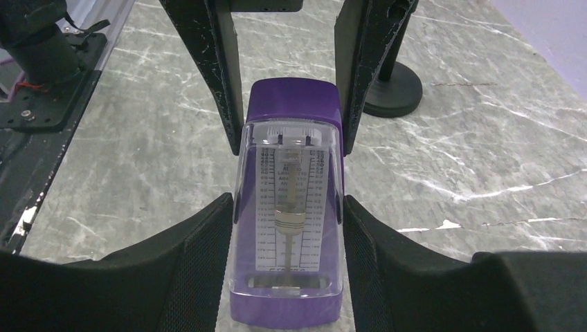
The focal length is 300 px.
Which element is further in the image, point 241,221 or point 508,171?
point 508,171

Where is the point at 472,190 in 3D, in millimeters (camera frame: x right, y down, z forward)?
(197, 30, 339)

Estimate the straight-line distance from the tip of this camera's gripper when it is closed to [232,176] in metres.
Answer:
0.20

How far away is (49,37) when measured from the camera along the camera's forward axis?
14.07 inches

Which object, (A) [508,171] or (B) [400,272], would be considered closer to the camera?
(B) [400,272]

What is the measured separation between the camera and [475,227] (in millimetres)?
313

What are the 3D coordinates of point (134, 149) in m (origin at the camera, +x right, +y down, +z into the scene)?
(-0.192, -0.017, 0.350)

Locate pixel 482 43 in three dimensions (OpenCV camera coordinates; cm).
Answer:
(32.1, -21.2, 52.2)

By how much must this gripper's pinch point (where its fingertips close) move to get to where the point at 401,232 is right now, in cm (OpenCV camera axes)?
(11.1, 5.0, 15.7)

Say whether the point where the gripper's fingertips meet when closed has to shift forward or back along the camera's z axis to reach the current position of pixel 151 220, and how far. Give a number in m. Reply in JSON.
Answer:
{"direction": "forward", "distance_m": 0.150}

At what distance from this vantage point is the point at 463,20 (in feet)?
1.86

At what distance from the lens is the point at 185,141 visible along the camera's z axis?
1.184 ft

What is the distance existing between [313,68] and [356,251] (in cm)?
39.1

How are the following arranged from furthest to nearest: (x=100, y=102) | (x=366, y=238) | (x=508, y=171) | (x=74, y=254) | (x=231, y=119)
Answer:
(x=100, y=102) → (x=508, y=171) → (x=74, y=254) → (x=231, y=119) → (x=366, y=238)

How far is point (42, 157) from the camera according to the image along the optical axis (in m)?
0.34

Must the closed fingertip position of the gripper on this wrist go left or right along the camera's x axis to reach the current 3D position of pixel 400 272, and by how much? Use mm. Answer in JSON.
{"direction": "right", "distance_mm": 27}

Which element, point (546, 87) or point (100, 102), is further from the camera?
point (546, 87)

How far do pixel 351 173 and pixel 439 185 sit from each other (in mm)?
102

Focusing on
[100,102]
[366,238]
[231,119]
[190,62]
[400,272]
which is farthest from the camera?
[190,62]

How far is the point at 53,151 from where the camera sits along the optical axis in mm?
342

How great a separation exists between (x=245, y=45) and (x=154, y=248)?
0.46 meters

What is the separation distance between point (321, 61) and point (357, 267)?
0.41 metres

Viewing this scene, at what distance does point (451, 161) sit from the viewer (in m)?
0.36

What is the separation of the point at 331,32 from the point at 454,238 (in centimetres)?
38.7

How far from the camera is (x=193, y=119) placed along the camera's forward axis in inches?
15.08

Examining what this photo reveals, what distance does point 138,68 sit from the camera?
0.44m

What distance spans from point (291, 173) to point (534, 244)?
30.9 cm
